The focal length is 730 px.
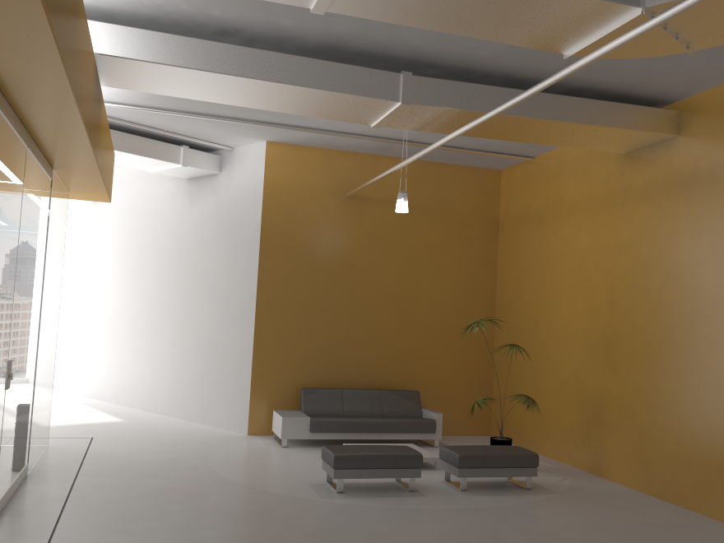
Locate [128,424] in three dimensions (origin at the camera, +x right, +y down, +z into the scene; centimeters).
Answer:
(-363, 239, 1144)

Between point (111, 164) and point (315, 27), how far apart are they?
4.32 m

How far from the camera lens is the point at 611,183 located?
9377 millimetres

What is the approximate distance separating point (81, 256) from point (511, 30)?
475 inches

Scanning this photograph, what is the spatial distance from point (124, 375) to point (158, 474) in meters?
5.93

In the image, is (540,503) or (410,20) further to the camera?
(540,503)

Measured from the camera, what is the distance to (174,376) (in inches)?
493

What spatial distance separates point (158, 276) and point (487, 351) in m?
5.96

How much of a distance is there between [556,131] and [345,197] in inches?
168

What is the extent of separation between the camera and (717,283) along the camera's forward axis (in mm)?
7493

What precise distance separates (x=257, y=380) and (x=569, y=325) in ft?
15.3

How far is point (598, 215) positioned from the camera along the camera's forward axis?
9.61 meters

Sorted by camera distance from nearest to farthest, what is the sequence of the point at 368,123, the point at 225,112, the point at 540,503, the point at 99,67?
the point at 99,67, the point at 540,503, the point at 368,123, the point at 225,112

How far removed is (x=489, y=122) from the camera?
25.9 ft

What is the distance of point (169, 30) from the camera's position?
23.1ft

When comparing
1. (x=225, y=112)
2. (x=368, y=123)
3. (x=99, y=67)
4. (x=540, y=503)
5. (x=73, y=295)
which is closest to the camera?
(x=99, y=67)

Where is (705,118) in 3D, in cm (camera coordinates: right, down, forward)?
(372, -165, 783)

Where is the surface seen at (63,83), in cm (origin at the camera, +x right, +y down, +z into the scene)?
(-198, -125, 487)

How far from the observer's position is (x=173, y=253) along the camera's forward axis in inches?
507

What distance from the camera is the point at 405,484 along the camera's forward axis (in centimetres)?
814

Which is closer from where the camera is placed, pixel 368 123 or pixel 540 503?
pixel 540 503

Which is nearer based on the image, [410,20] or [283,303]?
[410,20]

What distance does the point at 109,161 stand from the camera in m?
9.28
